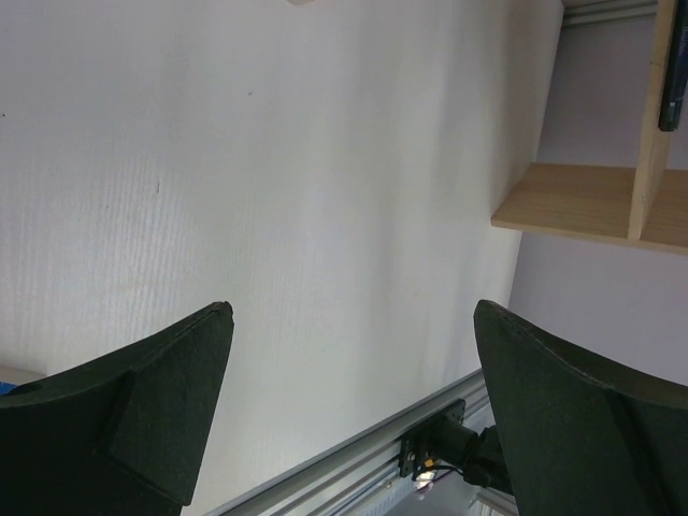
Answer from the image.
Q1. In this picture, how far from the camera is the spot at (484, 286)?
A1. 74.7 centimetres

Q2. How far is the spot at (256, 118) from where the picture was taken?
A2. 32.1 centimetres

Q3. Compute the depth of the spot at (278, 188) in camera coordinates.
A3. 35.1 centimetres

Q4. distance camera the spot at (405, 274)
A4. 53.2 centimetres

